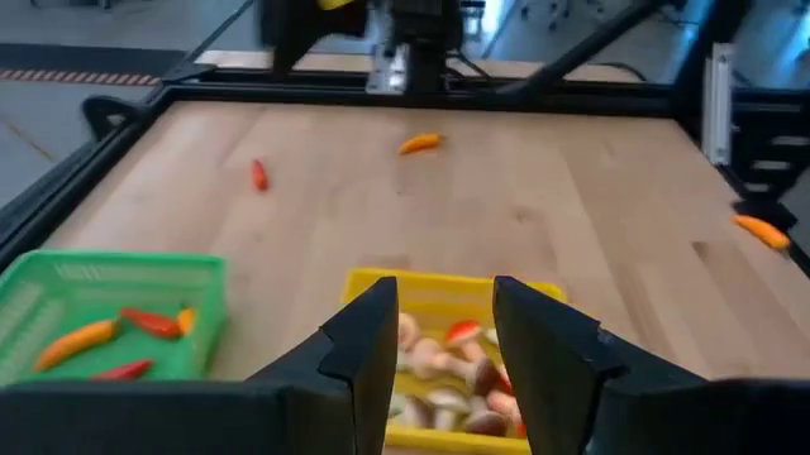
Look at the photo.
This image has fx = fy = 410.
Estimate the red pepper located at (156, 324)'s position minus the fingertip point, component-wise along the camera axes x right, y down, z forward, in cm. -20.1, 5.1, 19.8
